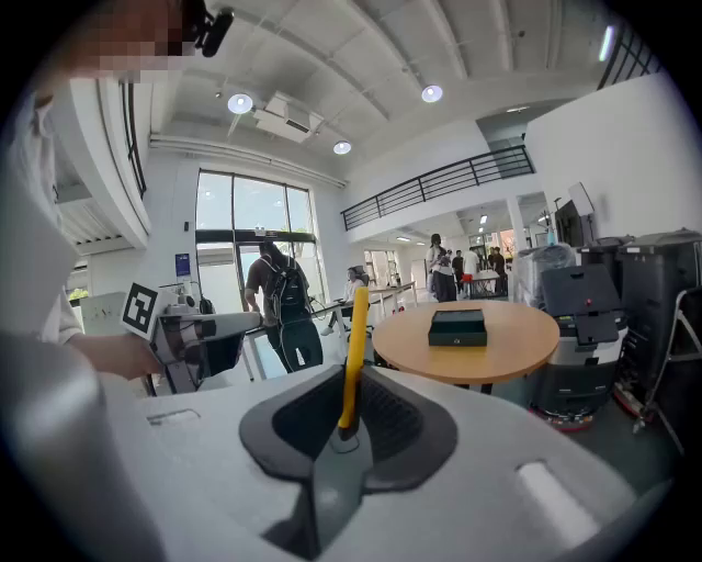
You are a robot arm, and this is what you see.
The distance from the camera to the spot at pixel [446, 262] is 2.55 metres.
Given the spot at pixel [201, 250] and the spot at pixel [419, 315], the farther one from the lens is the spot at pixel [201, 250].
The spot at pixel [482, 277] sits 2.09 metres from the camera.
Checking the spot at pixel [202, 273] against the spot at pixel [267, 138], the one with less depth is the spot at pixel [202, 273].
As the crow flies, the spot at pixel [201, 250] to the spot at pixel [202, 273] is 0.49 metres.
The depth of the spot at pixel [214, 287] is 2.85 metres.
